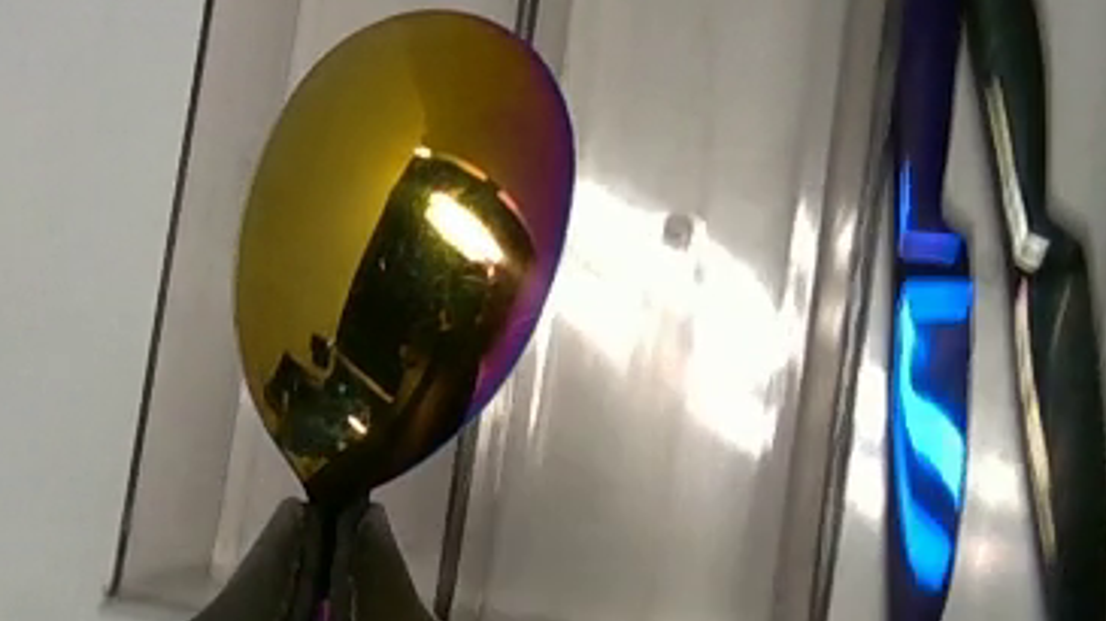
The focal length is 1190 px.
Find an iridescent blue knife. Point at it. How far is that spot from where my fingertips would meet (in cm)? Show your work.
Where the fingertips would meet: at (335, 529), depth ~ 14.9 cm
Iridescent blue knife: at (925, 446), depth ~ 29.7 cm
Forward = object depth - fingertip depth = 29.7 - 14.9 = 14.8 cm
Right of the fingertips ~ 14.2 cm
Down from the fingertips ~ -0.4 cm
Straight-line distance = sqrt(forward**2 + right**2 + down**2) = sqrt(14.8**2 + 14.2**2 + (-0.4)**2) = 20.5 cm
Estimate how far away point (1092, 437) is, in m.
0.290
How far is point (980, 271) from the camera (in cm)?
30.1
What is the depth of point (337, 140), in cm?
12.9
